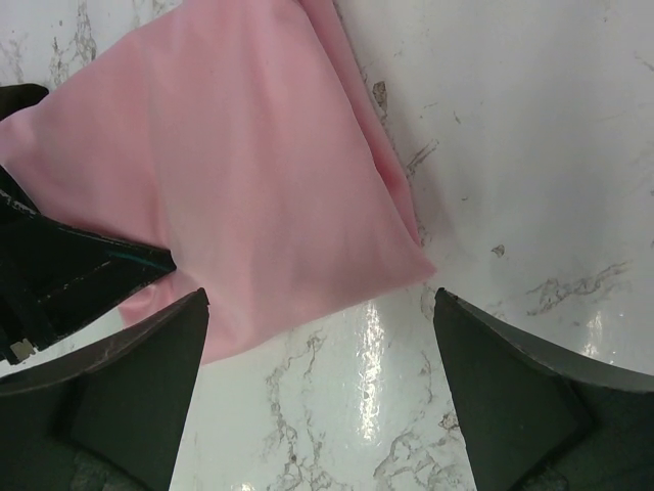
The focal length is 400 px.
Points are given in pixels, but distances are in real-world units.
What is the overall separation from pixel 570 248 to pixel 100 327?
0.319 meters

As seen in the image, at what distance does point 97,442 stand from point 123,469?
0.014 metres

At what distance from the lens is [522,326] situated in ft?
0.561

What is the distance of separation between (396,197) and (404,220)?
0.038 ft

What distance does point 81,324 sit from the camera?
0.717ft

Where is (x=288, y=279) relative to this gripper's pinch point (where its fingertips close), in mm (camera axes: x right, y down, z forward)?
(-17, -4, 56)

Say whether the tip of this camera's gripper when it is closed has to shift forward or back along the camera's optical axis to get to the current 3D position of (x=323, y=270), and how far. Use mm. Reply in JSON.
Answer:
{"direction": "forward", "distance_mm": 48}

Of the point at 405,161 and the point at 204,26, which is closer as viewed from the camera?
the point at 405,161

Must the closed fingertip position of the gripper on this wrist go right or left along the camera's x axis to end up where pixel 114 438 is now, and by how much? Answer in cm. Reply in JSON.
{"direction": "left", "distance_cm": 4.3}

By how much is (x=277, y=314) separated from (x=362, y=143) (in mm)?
97

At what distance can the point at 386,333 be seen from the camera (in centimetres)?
20.0

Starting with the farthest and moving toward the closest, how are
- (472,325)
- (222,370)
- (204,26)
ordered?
(222,370) → (204,26) → (472,325)

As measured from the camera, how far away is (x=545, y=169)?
0.167m

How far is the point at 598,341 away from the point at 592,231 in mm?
44

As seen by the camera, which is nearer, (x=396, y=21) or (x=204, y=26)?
(x=396, y=21)

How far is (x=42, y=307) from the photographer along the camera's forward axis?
202mm

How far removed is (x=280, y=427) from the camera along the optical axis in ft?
0.756

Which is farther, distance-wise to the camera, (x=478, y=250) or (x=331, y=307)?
(x=331, y=307)

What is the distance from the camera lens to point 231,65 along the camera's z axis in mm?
215

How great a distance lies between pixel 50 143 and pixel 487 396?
273 mm

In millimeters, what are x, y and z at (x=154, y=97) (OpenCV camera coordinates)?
(-99, -86, 230)

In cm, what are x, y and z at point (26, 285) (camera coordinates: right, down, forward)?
(-14.7, 1.9, 19.4)

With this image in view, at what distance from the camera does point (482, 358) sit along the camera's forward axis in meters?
0.105

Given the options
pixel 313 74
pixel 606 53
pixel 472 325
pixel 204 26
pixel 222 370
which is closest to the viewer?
pixel 472 325

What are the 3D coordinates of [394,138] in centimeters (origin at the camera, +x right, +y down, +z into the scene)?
(3.5, -5.4, 19.8)

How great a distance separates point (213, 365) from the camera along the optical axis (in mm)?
255

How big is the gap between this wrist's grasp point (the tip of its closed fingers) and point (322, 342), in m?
0.075
